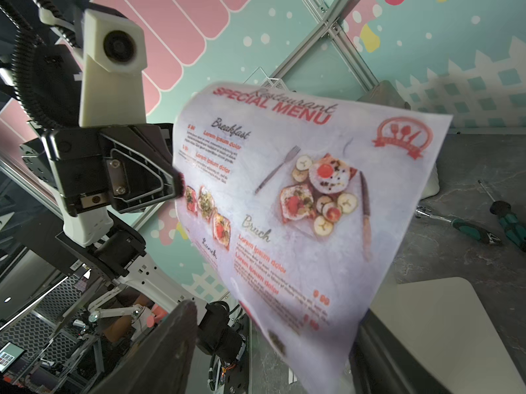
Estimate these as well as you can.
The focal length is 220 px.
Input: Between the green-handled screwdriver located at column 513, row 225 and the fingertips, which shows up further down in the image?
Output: The fingertips.
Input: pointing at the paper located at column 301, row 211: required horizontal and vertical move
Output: Right: 12 mm, then up: 41 mm.
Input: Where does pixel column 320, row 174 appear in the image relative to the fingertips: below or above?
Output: Above.
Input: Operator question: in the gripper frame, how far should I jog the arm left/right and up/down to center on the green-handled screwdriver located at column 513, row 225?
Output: Right: 331 mm, then down: 86 mm.
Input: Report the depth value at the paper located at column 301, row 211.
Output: Approx. 89 mm.
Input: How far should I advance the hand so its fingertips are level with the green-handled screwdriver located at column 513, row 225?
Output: Approx. 190 mm.
